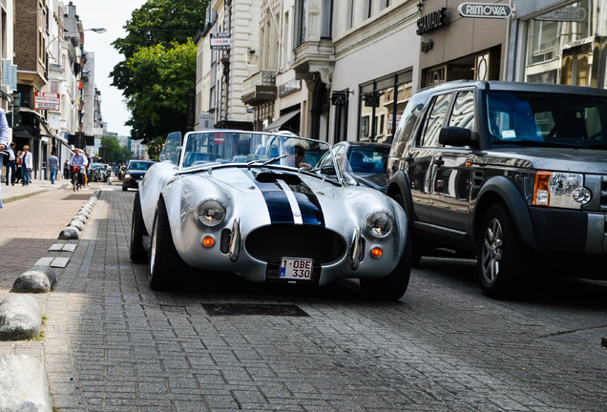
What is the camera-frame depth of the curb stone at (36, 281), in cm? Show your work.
Opposite edges: (14, 281), (56, 281)
True size parallel to the image plane ≈ 31.5 cm
Size in pixels = 56 − 14 = 42 px
Focal length ≈ 840 px
Distance from the camera = focal length × true size ÷ size in pixels = 840 × 31.5 ÷ 42 = 630.0 cm
